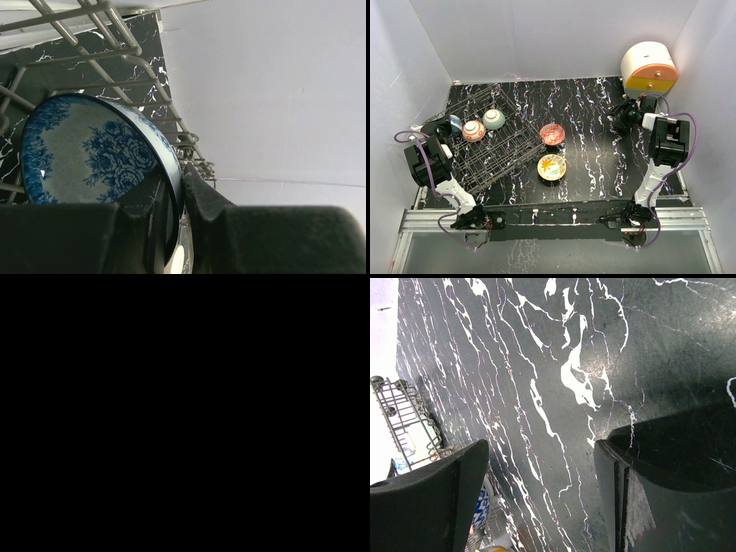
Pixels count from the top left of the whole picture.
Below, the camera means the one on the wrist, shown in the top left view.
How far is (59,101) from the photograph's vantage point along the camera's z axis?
0.13 meters

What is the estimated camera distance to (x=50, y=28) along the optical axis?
18.4 cm

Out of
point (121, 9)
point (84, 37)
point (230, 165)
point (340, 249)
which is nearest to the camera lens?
point (340, 249)

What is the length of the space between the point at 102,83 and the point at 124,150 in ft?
0.43

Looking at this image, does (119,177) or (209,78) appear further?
(209,78)

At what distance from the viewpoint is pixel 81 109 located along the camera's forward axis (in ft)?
0.45

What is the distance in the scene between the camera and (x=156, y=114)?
38.9 centimetres

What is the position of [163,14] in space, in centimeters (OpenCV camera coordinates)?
(-2.7, -22.7, 40.6)

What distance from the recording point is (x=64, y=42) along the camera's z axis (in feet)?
0.64

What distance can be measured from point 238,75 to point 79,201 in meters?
0.37

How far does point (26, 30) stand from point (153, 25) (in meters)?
0.25

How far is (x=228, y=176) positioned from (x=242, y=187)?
0.05 meters

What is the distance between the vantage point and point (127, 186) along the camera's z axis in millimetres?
154

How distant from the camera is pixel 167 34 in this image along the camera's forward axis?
421 millimetres

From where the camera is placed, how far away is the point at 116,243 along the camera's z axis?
1.65 inches

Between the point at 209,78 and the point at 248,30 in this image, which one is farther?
the point at 209,78

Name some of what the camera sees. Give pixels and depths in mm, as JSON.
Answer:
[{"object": "blue-flowered bowl", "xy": [97, 151], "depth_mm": 154}]

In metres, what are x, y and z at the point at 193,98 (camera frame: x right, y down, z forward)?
(0.030, -0.084, 0.475)
